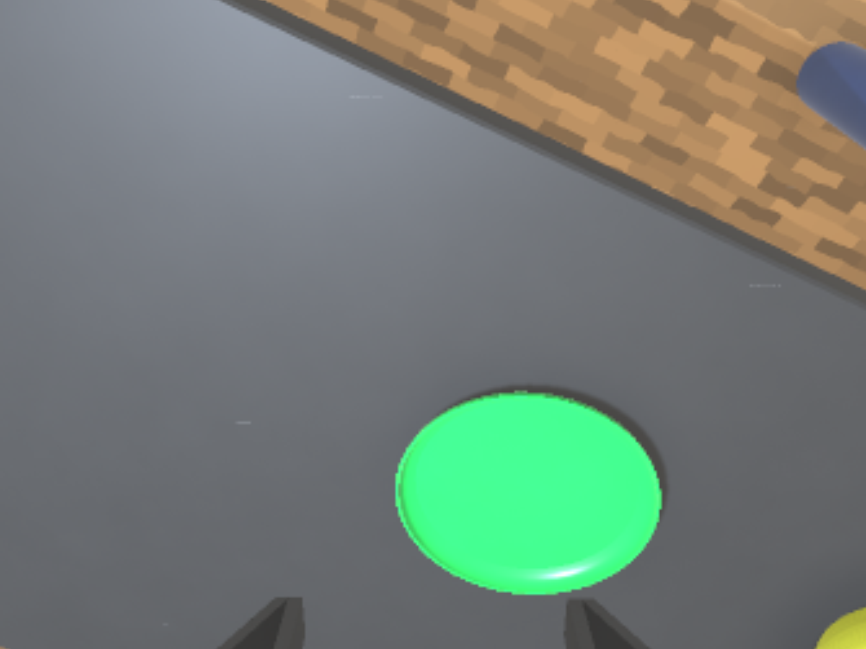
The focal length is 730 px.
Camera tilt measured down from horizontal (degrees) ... 59
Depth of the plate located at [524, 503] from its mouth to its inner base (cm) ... 1.1
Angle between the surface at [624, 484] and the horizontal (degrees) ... 1
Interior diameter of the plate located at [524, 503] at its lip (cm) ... 14.6
